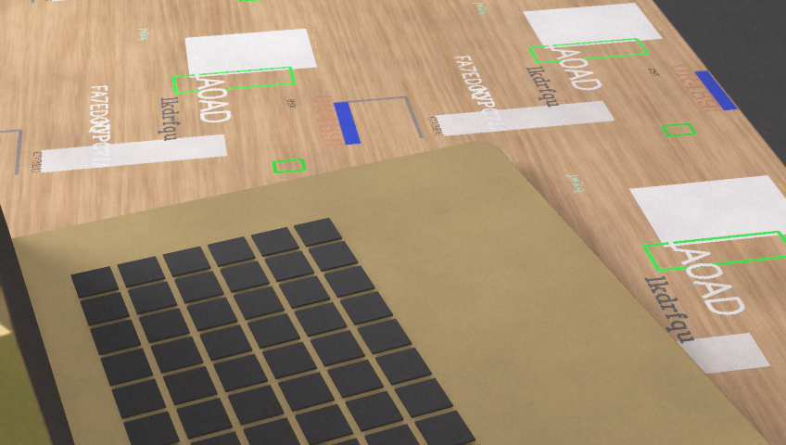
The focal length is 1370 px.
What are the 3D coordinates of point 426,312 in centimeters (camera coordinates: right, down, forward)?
(1.3, 3.5, 53.4)

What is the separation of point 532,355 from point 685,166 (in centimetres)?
17.8

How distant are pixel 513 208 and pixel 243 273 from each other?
123 mm

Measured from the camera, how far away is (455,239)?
0.576 m

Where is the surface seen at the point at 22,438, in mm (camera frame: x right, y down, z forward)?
(-56, 32, 206)

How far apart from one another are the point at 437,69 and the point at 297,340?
25.3 cm

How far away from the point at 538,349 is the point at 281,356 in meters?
0.097

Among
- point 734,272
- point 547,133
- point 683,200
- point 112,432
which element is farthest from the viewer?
point 547,133

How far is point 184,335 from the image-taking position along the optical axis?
0.523 m

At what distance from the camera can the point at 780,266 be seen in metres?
0.581

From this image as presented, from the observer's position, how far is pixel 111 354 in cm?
51.3

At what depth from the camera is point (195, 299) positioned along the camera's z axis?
1.772 feet

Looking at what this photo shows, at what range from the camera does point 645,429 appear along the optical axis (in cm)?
47.9

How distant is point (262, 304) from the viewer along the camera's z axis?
0.537 m

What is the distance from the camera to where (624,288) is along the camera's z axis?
0.547 metres

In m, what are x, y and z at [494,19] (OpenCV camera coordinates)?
(0.058, -0.116, 0.782)

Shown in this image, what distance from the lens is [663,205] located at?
2.034 feet

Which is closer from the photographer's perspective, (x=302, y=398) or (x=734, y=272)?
(x=302, y=398)

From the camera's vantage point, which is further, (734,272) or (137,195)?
(137,195)

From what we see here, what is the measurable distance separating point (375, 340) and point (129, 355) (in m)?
0.092

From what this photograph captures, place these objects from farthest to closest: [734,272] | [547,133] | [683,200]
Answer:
[547,133] > [683,200] > [734,272]

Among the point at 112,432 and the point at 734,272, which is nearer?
the point at 112,432

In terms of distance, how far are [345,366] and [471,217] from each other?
0.372 ft
